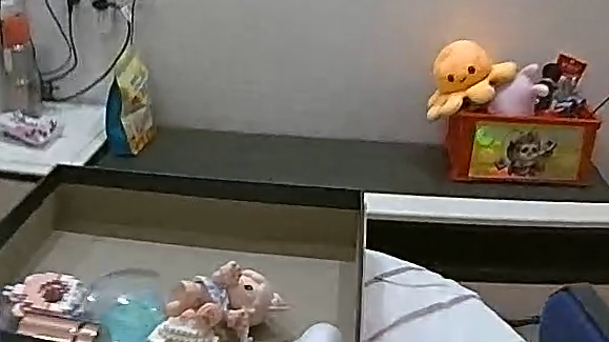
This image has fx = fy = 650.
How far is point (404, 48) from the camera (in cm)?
149.4
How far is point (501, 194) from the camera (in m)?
1.293
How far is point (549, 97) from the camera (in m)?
1.388
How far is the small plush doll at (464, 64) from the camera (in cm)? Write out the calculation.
Physical size ≈ 14.6 cm
Opposite edges: (457, 40), (476, 105)
Apparent size = √((476 − 457)² + (105 − 40)²) = 68 px
Depth = focal length × physical size / apparent size = 650 × 14.6 / 68 = 139.6 cm
